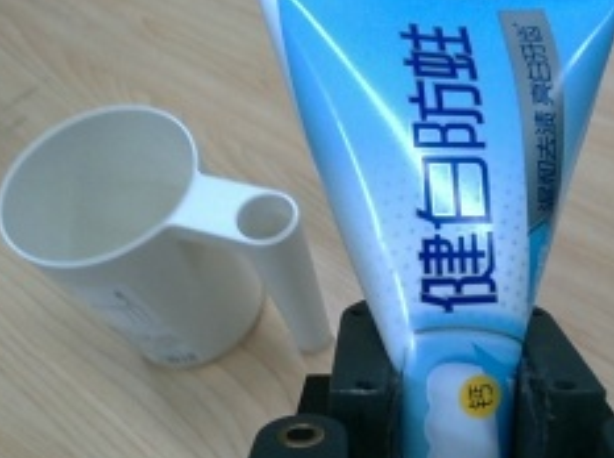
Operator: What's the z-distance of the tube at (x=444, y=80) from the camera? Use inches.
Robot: 3.3 in
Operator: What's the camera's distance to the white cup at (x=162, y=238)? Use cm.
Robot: 19.4 cm
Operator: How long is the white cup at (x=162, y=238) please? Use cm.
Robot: 14.3 cm
